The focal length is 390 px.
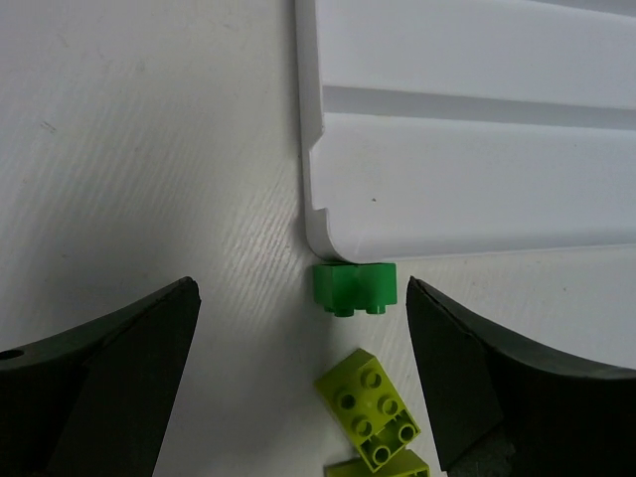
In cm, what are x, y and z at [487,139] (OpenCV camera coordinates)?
(10.2, -6.3, 23.2)

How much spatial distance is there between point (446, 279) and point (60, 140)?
207 millimetres

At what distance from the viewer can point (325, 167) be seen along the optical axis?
204mm

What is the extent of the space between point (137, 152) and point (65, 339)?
0.118 metres

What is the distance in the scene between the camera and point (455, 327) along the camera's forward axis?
99mm

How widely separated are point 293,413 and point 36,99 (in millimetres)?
189

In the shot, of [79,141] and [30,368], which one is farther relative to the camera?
[79,141]

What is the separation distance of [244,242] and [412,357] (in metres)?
0.111

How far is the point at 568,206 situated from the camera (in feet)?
0.812

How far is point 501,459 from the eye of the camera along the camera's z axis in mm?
76

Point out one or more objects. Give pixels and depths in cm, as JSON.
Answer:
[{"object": "dark green brick", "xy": [353, 286], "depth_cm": 17.5}]

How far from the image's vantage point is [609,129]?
0.259 metres

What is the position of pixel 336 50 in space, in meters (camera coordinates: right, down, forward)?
(0.010, -0.104, 0.208)

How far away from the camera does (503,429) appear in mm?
74

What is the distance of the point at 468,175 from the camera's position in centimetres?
22.8

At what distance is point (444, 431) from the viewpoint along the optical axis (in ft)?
0.351

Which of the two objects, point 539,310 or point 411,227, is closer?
point 411,227

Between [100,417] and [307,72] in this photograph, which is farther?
[307,72]
